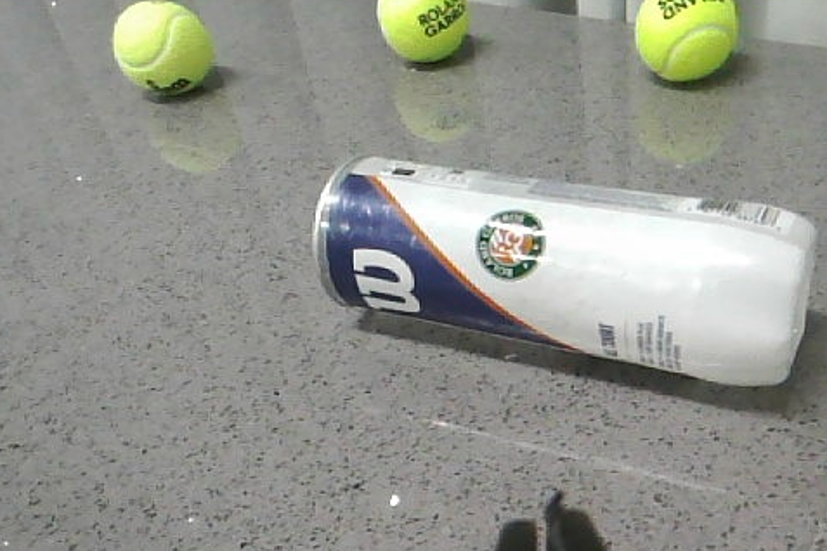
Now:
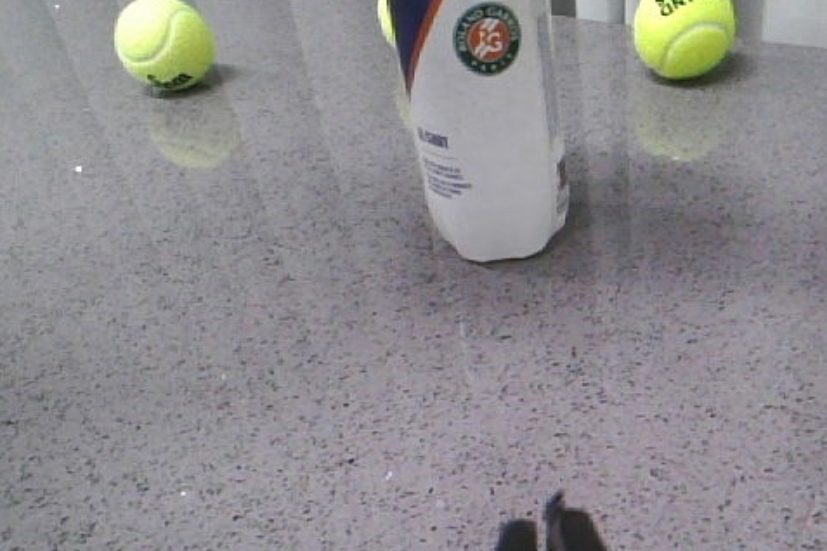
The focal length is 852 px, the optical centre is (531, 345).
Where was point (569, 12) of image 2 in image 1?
[570, 10]
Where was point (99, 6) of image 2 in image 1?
[97, 4]
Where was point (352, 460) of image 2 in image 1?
[358, 485]
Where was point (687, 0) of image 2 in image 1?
[689, 3]
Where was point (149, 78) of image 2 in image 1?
[148, 83]
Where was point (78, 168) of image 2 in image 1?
[80, 178]
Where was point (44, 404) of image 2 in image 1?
[51, 427]
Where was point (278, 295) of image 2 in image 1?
[281, 312]
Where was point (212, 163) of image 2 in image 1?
[213, 172]
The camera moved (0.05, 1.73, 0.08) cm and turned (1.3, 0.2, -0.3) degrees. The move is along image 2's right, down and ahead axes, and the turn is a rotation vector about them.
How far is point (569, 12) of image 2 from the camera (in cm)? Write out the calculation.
Same point in image 1: (570, 10)
Lens distortion: small
Corrected for the turn = (570, 10) rotated by (-1.3, -0.2, 0.3) degrees = (568, 32)
Parallax in y = 32 - 12 = 20 px
Pixels from centre = 32 - 345 = -313 px
Depth = (focal length * move down - pixels from centre * move ahead) / parallax = (852 * 1.73 - (-313) * 0.08) / 20 = (1473.96 - (-25.04)) / 20 = 1499 / 20 = 75.0 cm
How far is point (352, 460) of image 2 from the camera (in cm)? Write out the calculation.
Same point in image 1: (358, 485)
Lens distortion: small
Corrected for the turn = (358, 485) rotated by (-1.3, -0.2, 0.3) degrees = (353, 504)
Parallax in y = 504 - 460 = 44 px
Pixels from centre = 504 - 345 = 159 px
Depth = (focal length * move down - pixels from centre * move ahead) / parallax = (852 * 1.73 - 159 * 0.08) / 44 = (1473.96 - 12.72) / 44 = 1461.24 / 44 = 33.2 cm
